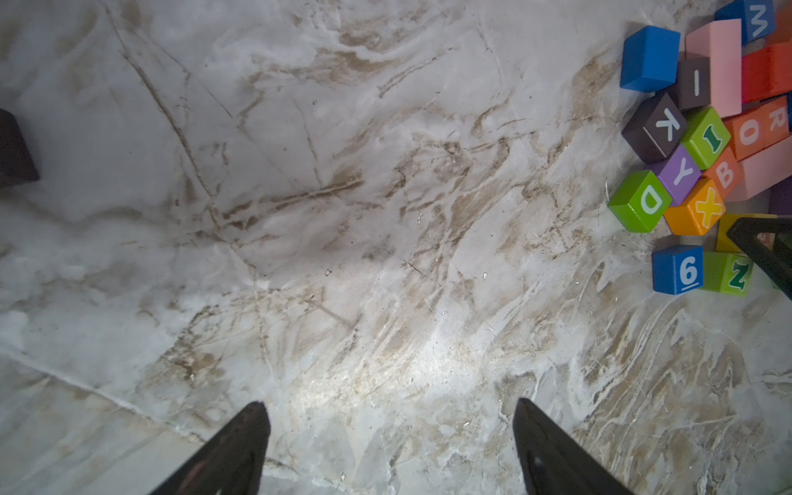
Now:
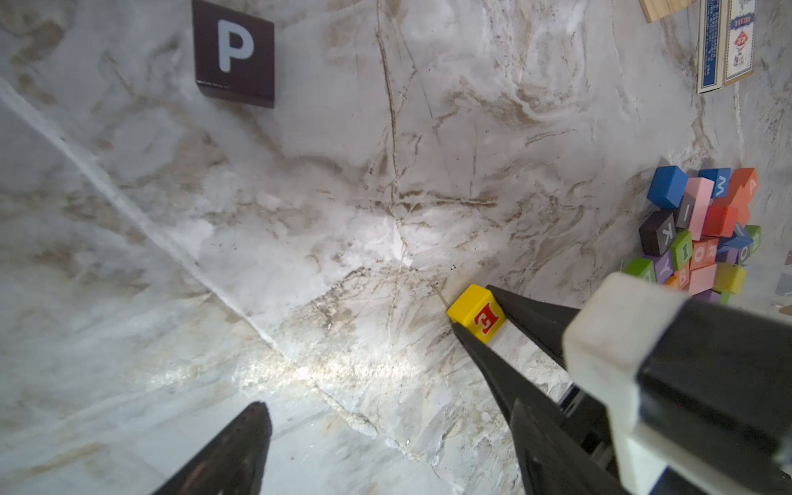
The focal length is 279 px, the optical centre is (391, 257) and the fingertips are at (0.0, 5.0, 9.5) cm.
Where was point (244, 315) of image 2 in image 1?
[92, 388]
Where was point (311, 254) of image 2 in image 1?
[141, 310]
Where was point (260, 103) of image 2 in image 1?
[22, 180]
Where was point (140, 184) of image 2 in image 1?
out of view
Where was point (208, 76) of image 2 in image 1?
out of view
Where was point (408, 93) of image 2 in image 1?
[190, 102]
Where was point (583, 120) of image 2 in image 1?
[461, 31]
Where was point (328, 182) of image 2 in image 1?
[131, 231]
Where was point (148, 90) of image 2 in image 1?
out of view
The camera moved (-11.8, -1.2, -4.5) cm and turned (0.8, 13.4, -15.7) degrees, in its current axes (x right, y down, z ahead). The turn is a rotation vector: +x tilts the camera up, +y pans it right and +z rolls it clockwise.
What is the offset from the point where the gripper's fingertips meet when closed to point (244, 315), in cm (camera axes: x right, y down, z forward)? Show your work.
Match in image 1: (92, 388)
Lens distortion: small
Corrected for the turn = (92, 388) rotated by (-0.8, -13.4, 15.7) degrees = (-144, 314)
Parallax in x = -144 - 244 = -388 px
Pixels from centre = -144 - 391 = -535 px
Depth = (focal length * move right - pixels from centre * move ahead) / parallax = (279 * (-11.8) - (-535) * (-4.5)) / (-388) = (-3292.2 - 2407.5) / (-388) = -5699.7 / (-388) = 14.7 cm
Right of the camera ~ -7.7 cm
Down from the camera ~ 2.9 cm
From the fingertips = (right, down, depth) - fingertips = (-7.7, 2.9, 14.7) - (0.0, 5.0, 9.5) = (-7.7, -2.1, 5.2) cm
Is that point where the fingertips would close? no
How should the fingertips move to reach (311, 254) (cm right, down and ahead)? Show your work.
Match in image 1: (141, 310)
Lens distortion: small
Corrected for the turn = (141, 310) rotated by (-0.8, -13.4, 15.7) degrees = (-20, 229)
Parallax in x = -20 - 311 = -331 px
Pixels from centre = -20 - 391 = -411 px
Depth = (focal length * move right - pixels from centre * move ahead) / parallax = (279 * (-11.8) - (-411) * (-4.5)) / (-331) = (-3292.2 - 1849.5) / (-331) = -5141.7 / (-331) = 15.5 cm
Right of the camera = (x - centre x) * depth / focal length = (311 - 391) * 15.5 / 279 = -4.4 cm
Down from the camera = (y - centre y) * depth / focal length = (254 - 257) * 15.5 / 279 = -0.2 cm
From the fingertips = (right, down, depth) - fingertips = (-4.4, -0.2, 15.5) - (0.0, 5.0, 9.5) = (-4.4, -5.2, 6.0) cm
Is that point where the fingertips would close? no
